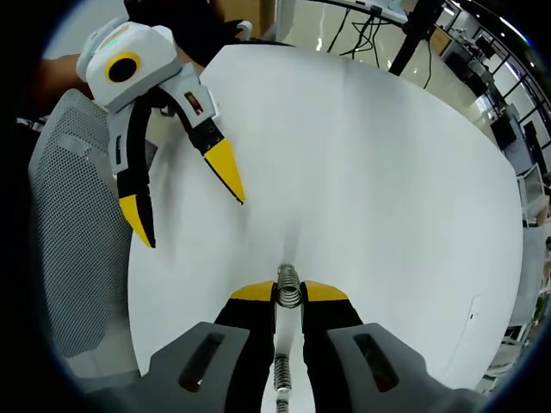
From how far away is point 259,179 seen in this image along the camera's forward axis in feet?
0.627

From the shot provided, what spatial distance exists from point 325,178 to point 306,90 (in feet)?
0.469

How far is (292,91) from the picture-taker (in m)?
0.227

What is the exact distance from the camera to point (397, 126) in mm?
221

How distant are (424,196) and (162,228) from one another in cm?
33.4

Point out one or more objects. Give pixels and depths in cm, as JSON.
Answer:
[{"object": "spring", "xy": [287, 287], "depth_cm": 10.9}]

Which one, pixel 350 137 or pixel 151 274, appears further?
pixel 350 137

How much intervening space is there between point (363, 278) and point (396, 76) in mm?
402

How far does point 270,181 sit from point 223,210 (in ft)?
0.191

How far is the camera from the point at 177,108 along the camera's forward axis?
0.112m

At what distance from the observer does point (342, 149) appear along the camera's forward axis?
0.204m

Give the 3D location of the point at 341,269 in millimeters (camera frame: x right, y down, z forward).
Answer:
(60, 67, 169)

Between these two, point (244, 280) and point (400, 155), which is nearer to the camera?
point (244, 280)

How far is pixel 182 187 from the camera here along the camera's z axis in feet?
0.615

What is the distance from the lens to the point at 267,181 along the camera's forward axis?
19.0 cm

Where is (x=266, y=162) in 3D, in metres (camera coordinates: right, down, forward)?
(-0.017, -0.046, 0.196)

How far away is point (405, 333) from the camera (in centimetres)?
14.7

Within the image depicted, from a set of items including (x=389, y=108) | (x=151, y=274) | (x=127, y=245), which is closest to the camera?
(x=151, y=274)
